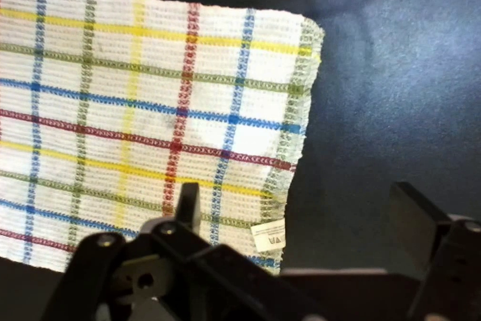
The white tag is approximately 2.7 cm in width.
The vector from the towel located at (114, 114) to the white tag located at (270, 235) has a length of 16.4 cm.
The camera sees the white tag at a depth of 28.7 cm.
